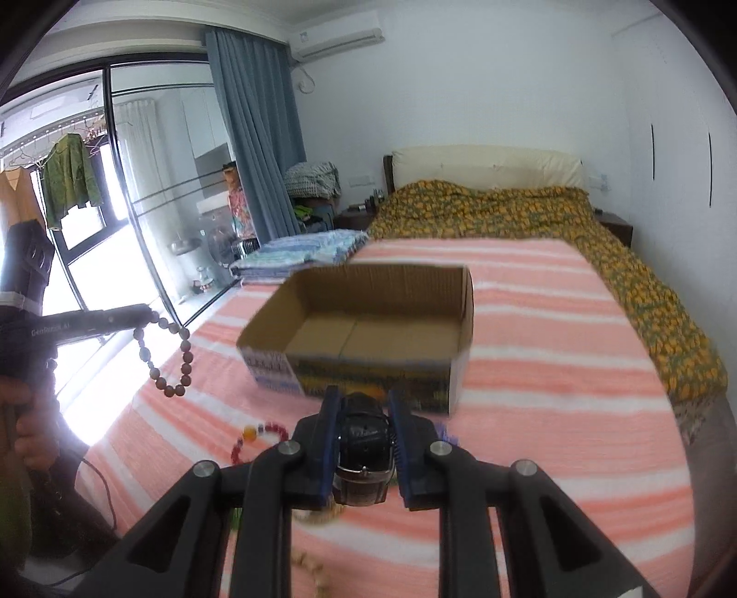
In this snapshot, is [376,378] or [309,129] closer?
[376,378]

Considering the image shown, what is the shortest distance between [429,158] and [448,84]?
0.738 meters

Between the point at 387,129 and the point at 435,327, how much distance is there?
2.361 metres

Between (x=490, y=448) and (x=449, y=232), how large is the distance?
1.597 metres

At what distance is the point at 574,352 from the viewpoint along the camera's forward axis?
0.323m

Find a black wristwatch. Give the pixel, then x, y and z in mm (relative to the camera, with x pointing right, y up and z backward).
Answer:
(364, 441), at (0, -42, -89)

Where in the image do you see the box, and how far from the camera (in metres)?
(368, 317), 0.484 metres

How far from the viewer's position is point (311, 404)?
35.1cm

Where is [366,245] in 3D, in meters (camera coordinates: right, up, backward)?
(0.008, 0.205, -0.790)

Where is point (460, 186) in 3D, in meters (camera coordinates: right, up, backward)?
(0.765, 1.046, -1.978)

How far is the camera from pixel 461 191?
1920 millimetres

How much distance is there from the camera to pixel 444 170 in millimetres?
2004

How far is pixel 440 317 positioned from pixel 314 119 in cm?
267.2

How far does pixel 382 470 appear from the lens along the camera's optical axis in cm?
8.6

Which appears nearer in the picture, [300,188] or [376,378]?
[376,378]

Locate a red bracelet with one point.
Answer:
[257,437]

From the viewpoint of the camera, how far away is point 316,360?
0.303 meters

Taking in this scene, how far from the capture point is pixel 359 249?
76.9cm

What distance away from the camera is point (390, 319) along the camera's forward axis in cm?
46.8
